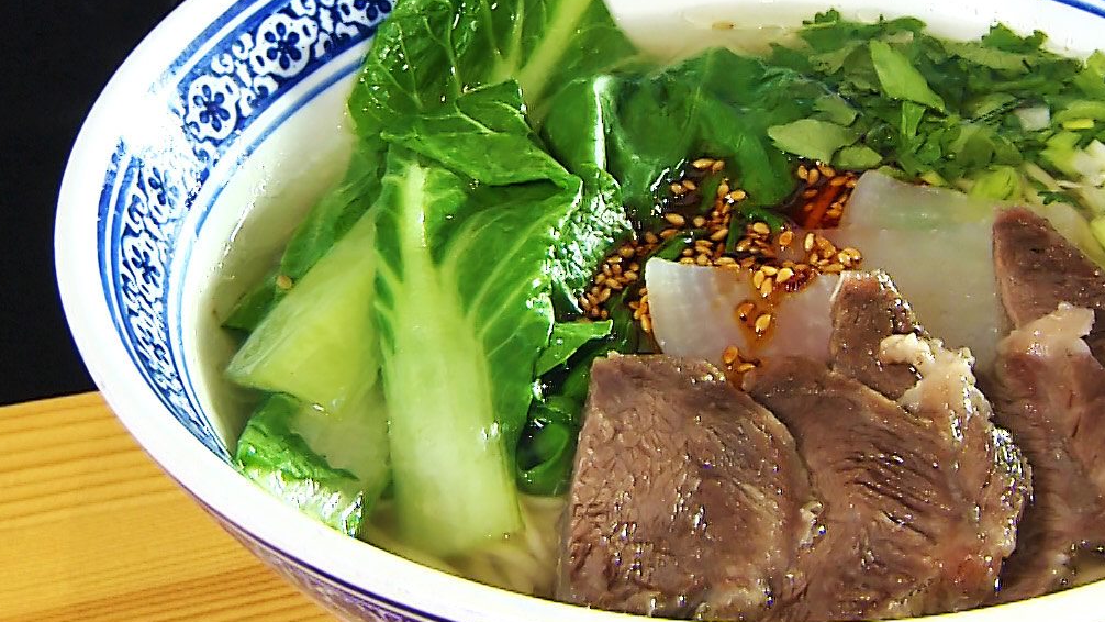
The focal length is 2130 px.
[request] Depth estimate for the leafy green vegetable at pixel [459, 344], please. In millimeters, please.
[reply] about 358 mm
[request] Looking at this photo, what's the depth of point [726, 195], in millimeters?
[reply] about 412 mm
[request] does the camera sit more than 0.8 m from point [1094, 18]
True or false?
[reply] false
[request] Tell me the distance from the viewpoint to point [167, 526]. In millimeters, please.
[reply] about 410 mm
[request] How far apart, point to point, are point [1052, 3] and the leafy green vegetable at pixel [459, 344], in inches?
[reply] about 5.2 in
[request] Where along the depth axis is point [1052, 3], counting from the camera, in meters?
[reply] about 0.410 m
